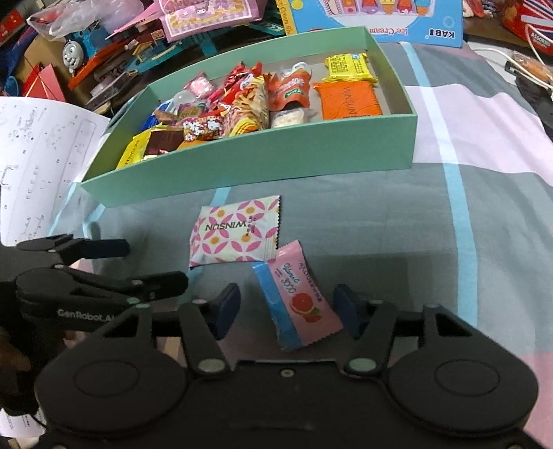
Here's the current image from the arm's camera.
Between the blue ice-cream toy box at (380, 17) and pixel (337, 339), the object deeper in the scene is the blue ice-cream toy box at (380, 17).
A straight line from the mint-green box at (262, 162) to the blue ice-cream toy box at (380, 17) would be 37.5 cm long.
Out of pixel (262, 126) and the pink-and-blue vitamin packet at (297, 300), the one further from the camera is pixel (262, 126).
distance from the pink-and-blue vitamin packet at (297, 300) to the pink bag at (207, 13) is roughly 52.7 cm
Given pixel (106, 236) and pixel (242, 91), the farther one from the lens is pixel (106, 236).
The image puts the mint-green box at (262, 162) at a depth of 21.1 cm.
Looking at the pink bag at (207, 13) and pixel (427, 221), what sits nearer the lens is pixel (427, 221).
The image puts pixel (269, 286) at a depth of 17.8 cm.
